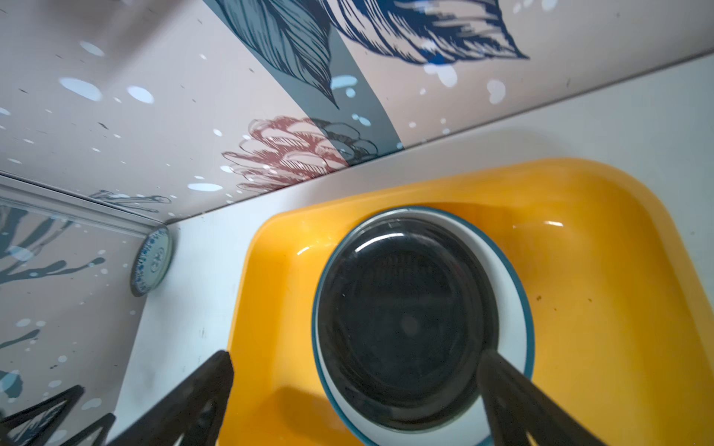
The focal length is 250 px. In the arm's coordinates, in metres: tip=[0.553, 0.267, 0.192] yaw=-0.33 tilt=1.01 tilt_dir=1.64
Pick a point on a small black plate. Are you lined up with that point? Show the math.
Small black plate: pixel (405, 329)
Spot straight below the gripper: (439, 349)
Offset right in the image: about -0.027 m
Offset up in the image: about 0.014 m
Image right, in the arm's axes = (cos(yaw), sin(yaw)) = (cos(-0.33), sin(-0.33)) = (0.946, -0.324)
Image up, in the arm's axes = (-sin(yaw), cos(yaw)) = (0.324, 0.946)
Move = offset right * image right + offset up * image up = -0.027 * (0.946, -0.324) + 0.014 * (0.324, 0.946) = (-0.021, 0.022) m
Target = tip + move = (0.553, 0.267) + (-0.021, 0.022) = (0.532, 0.289) m
Length of the move = sqrt((-0.021)^2 + 0.022^2) = 0.030 m
Lined up (within 0.02 m)? 0.030 >= 0.02, so no
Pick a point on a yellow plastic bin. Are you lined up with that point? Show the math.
Yellow plastic bin: pixel (598, 289)
Spot straight below the gripper: (439, 349)
Offset right in the image: about 0.114 m
Offset up in the image: about 0.038 m
Image right, in the arm's axes = (cos(yaw), sin(yaw)) = (cos(-0.33), sin(-0.33)) = (0.946, -0.324)
Image up, in the arm's axes = (-sin(yaw), cos(yaw)) = (0.324, 0.946)
Move = offset right * image right + offset up * image up = 0.114 * (0.946, -0.324) + 0.038 * (0.324, 0.946) = (0.120, -0.001) m
Target = tip + move = (0.553, 0.267) + (0.120, -0.001) = (0.673, 0.266) m
Length of the move = sqrt(0.120^2 + (-0.001)^2) = 0.120 m
Lined up (within 0.02 m)? 0.120 >= 0.02, so no
